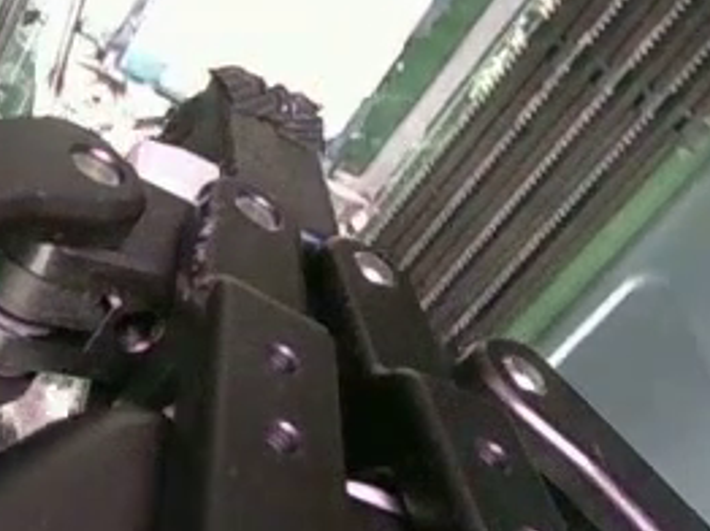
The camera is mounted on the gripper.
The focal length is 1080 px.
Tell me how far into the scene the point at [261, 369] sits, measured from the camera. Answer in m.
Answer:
I'd estimate 0.089 metres.
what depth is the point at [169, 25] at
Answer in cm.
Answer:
Roughly 19.7 centimetres.
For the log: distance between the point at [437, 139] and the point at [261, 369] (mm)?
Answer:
Close to 140 millimetres.
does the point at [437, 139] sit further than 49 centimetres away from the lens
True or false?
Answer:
False.
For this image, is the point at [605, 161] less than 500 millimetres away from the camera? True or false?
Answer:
True.
